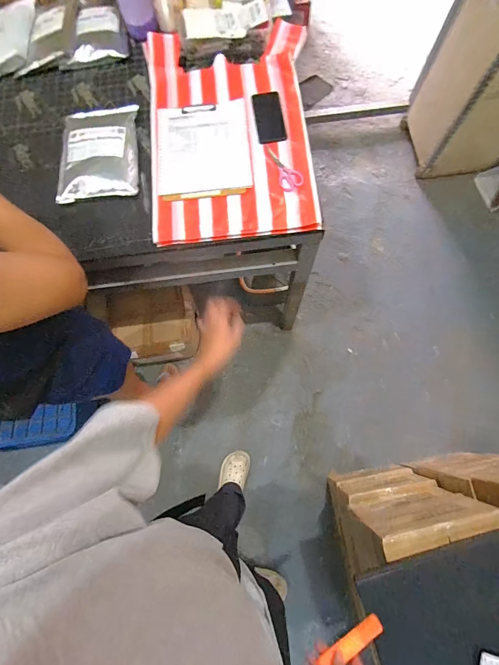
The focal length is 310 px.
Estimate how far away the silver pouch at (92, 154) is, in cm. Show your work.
Opposite edges: (97, 110), (97, 198)
Actual span across the line of sight ≈ 23.2 cm
Span in the image = 198 − 110 = 88 px
Depth = focal length × actual span ÷ span in the image = 310 × 23.2 ÷ 88 = 81.7 cm
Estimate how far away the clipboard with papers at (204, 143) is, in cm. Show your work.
Opposite edges: (204, 104), (204, 198)
Actual span across the line of sight ≈ 24.8 cm
Span in the image = 198 − 104 = 94 px
Depth = focal length × actual span ÷ span in the image = 310 × 24.8 ÷ 94 = 81.8 cm
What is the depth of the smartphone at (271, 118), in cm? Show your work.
Opposite edges: (264, 93), (273, 143)
Actual span across the line of sight ≈ 13.6 cm
Span in the image = √((273 − 264)² + (143 − 93)²) = 51 px
Depth = focal length × actual span ÷ span in the image = 310 × 13.6 ÷ 51 = 82.7 cm
